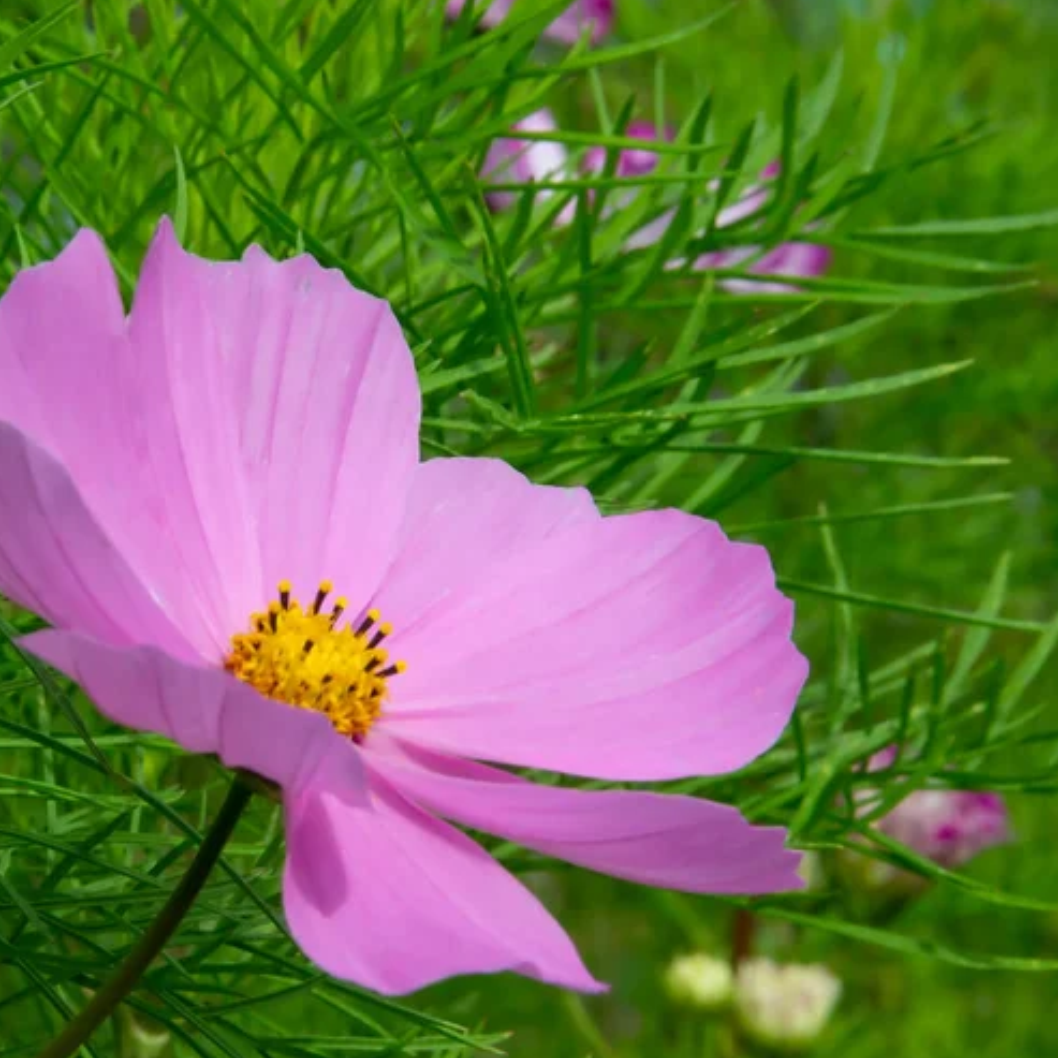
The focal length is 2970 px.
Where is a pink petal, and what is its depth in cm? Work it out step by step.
Position in the image: (217, 419)
Endpoints: (3, 299), (393, 526)
Apparent size = sqrt((393 - 3)^2 + (526 - 299)^2) = 451 px
Physical size ≈ 3.3 cm
Distance = focal length * physical size / apparent size = 2970 * 3.3 / 451 = 21.7 cm
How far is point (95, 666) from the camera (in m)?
0.172
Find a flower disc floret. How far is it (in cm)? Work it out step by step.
Position in the image: (316, 659)
Endpoints: (239, 634), (385, 687)
Apparent size = sqrt((385 - 239)^2 + (687 - 634)^2) = 155 px
Physical size ≈ 1.1 cm
Distance = focal length * physical size / apparent size = 2970 * 1.1 / 155 = 21.1 cm
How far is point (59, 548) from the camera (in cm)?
17.7
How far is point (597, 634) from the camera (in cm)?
21.7
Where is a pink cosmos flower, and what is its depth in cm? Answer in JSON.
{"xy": [350, 601], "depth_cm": 22.8}
